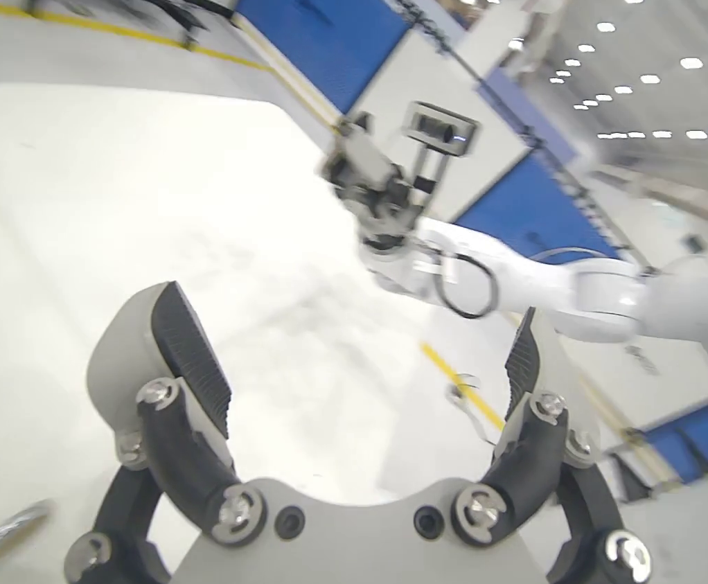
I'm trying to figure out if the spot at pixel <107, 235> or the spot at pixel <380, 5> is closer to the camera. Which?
spot at pixel <107, 235>
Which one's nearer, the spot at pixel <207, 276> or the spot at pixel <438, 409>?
spot at pixel <207, 276>
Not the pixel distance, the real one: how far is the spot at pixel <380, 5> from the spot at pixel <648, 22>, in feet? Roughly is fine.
11
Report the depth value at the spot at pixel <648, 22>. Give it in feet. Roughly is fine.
11
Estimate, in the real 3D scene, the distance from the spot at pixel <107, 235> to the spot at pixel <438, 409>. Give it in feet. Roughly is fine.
6
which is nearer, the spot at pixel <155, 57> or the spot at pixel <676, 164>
spot at pixel <155, 57>
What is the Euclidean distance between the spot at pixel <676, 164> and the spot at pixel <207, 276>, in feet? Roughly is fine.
20
